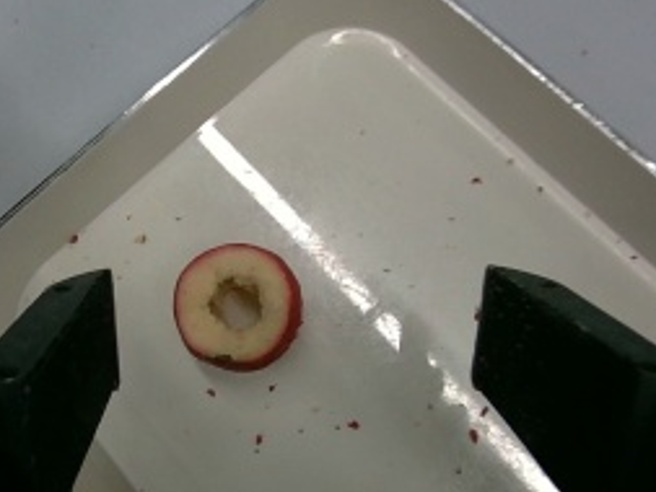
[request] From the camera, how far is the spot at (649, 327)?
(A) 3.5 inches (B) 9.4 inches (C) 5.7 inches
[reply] C
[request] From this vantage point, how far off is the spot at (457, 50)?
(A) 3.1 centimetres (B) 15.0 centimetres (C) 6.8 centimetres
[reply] B
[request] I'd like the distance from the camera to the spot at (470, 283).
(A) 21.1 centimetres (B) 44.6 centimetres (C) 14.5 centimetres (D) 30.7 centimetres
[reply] C
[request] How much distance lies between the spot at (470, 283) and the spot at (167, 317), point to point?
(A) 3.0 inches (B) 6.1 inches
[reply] A
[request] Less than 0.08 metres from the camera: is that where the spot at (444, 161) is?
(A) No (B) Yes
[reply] A
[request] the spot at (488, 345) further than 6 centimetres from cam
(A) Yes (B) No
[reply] A
